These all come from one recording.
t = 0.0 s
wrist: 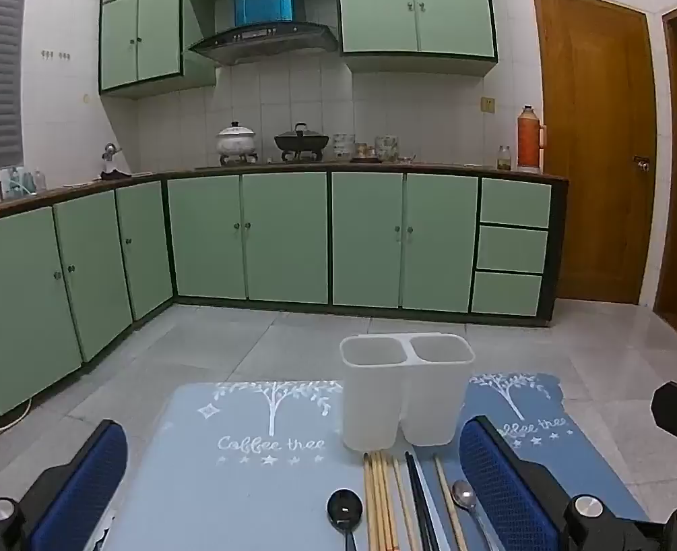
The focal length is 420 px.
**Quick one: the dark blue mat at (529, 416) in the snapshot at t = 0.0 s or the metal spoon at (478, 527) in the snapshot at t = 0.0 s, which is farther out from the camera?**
the dark blue mat

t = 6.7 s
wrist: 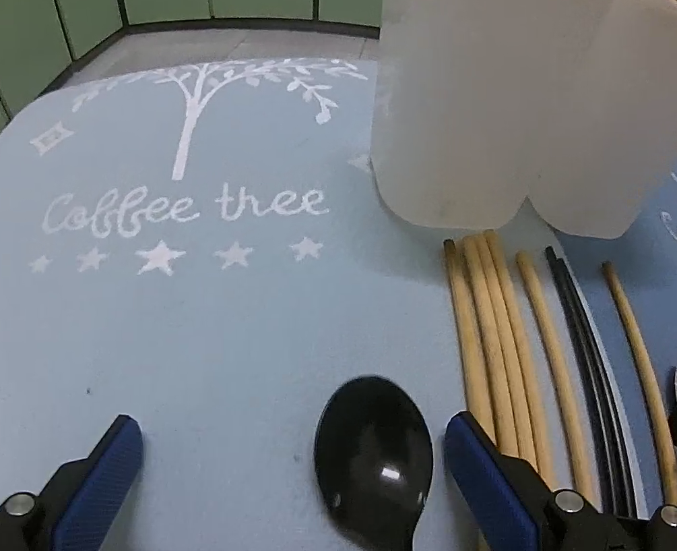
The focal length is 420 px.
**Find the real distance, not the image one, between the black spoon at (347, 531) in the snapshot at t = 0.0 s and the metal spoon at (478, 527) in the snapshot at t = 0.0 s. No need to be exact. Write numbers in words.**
thirteen centimetres

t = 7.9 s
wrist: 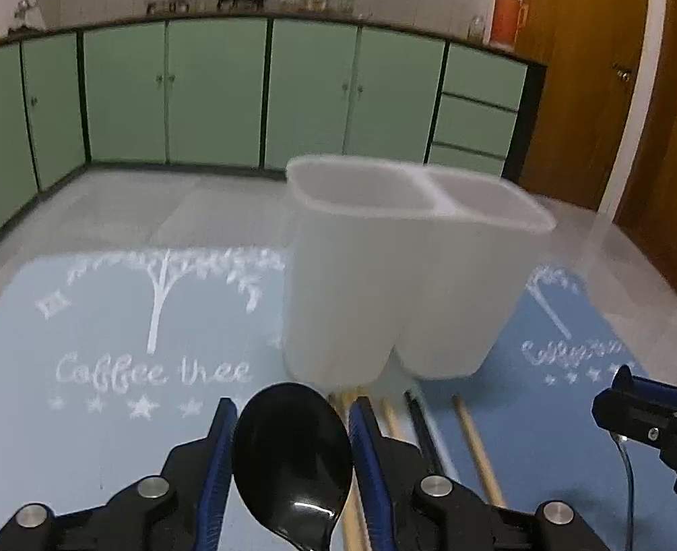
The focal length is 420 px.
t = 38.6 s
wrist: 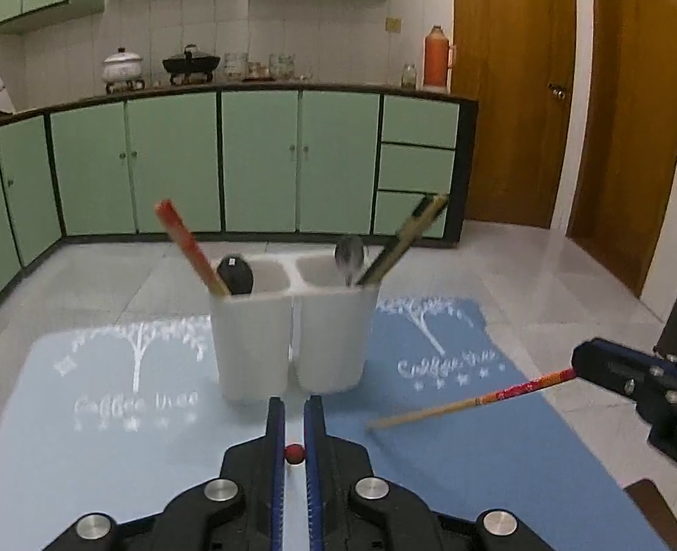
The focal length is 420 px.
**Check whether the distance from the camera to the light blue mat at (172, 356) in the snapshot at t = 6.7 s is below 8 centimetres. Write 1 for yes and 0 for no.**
0

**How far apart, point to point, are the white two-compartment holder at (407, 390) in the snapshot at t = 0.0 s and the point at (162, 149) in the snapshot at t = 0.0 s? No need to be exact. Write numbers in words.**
two hundred seventy-three centimetres

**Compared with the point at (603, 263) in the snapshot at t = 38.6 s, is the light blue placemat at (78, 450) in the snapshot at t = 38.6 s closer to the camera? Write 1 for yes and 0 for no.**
1

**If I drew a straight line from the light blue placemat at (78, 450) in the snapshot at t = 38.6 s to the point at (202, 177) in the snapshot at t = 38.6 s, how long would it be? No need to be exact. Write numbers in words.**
one hundred seventy-three centimetres

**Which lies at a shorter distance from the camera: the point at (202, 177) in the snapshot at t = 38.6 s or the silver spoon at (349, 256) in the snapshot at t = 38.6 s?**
the silver spoon at (349, 256) in the snapshot at t = 38.6 s

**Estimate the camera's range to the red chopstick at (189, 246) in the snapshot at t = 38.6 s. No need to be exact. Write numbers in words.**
twenty-seven centimetres

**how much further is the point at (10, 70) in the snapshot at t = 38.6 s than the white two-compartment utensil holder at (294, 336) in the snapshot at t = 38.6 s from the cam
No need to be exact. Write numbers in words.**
one hundred thirty-seven centimetres

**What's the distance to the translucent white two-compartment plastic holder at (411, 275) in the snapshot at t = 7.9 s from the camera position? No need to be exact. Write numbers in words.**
twenty-one centimetres

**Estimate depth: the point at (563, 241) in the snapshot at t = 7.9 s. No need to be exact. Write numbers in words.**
one hundred eighty-five centimetres

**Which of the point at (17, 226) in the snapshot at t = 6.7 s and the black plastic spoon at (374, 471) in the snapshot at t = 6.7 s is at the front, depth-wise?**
the black plastic spoon at (374, 471) in the snapshot at t = 6.7 s

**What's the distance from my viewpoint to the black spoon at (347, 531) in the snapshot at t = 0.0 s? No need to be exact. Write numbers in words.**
thirty-four centimetres

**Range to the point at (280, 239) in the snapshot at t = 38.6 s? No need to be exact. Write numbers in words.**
two hundred two centimetres

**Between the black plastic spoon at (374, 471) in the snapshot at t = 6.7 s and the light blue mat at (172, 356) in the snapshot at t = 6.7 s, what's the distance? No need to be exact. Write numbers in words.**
seven centimetres

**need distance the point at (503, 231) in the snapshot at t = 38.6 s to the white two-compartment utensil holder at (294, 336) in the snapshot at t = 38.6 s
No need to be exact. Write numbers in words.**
two hundred forty-two centimetres

